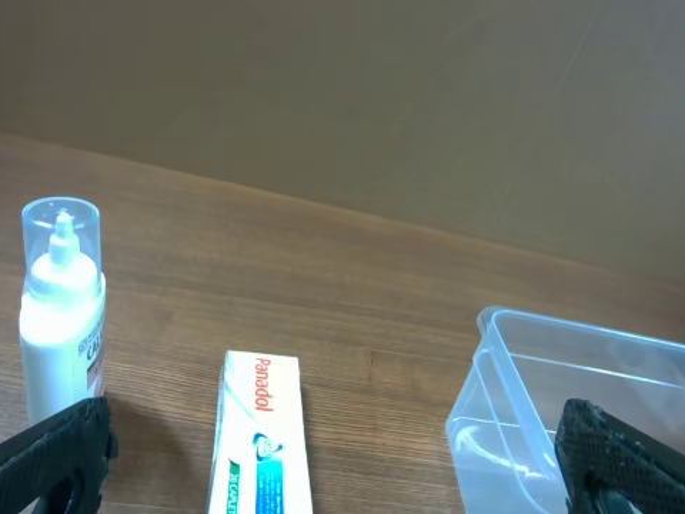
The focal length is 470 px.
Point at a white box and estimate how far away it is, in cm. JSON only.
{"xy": [259, 476], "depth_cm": 23.7}
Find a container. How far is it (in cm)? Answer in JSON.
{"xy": [665, 384], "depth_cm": 32.8}
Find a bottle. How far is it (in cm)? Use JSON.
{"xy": [62, 306], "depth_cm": 19.8}
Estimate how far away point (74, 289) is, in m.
0.199
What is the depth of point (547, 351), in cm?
31.0
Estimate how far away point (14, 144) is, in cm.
54.1
